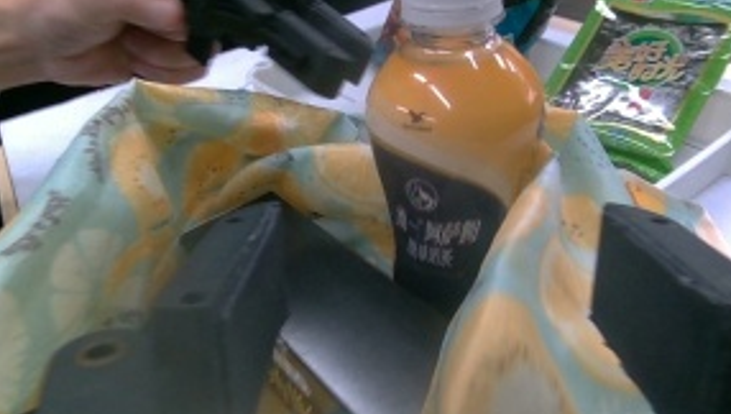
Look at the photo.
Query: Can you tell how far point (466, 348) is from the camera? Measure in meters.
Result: ~0.103 meters
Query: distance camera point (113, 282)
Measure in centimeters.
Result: ~20.1 centimeters
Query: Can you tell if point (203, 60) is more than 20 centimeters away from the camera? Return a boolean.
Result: true
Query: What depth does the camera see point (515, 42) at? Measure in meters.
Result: ~0.400 meters
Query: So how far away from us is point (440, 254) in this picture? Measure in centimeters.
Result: ~19.5 centimeters
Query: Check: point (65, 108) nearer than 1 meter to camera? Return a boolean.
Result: true
